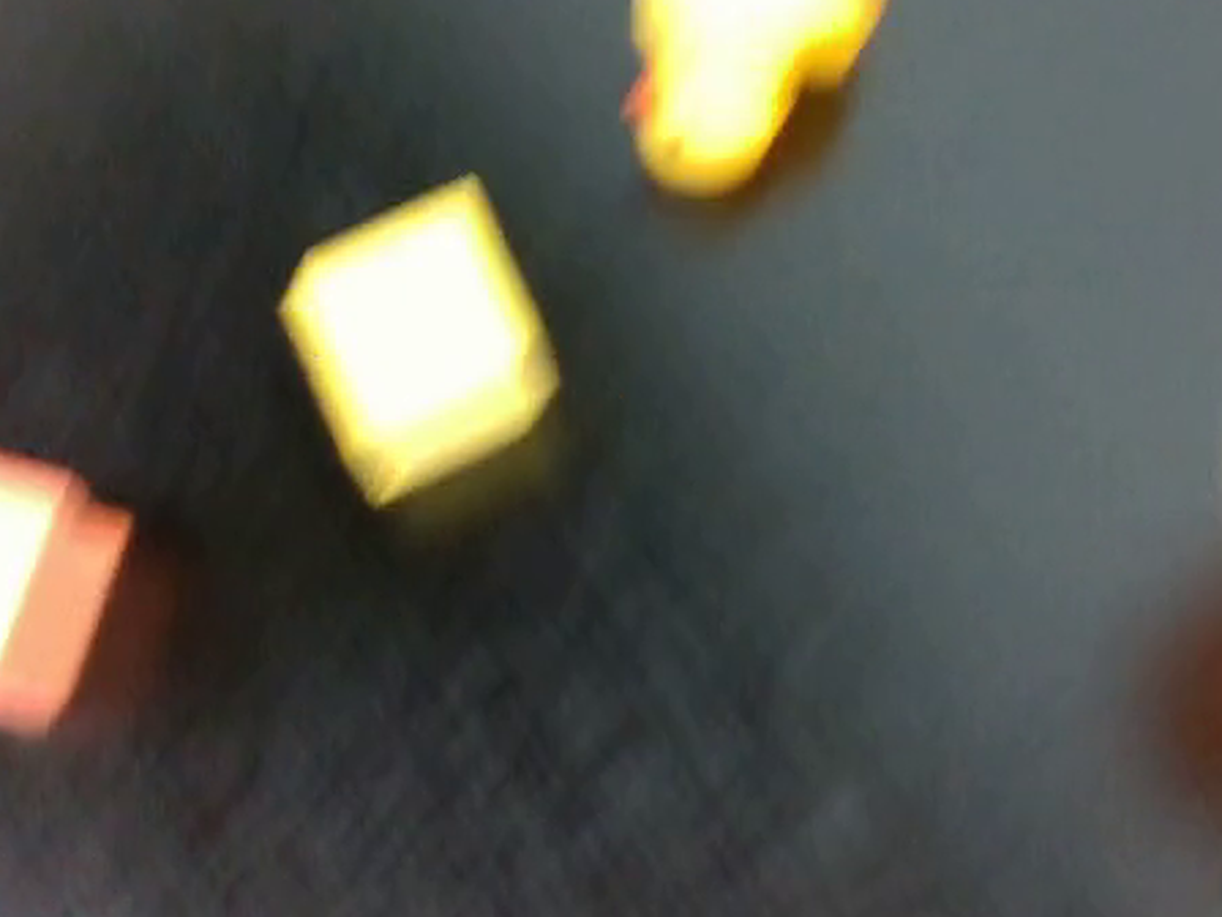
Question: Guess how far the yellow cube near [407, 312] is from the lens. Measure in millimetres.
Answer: about 337 millimetres

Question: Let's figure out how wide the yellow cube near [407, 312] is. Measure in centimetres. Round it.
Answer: about 5 centimetres

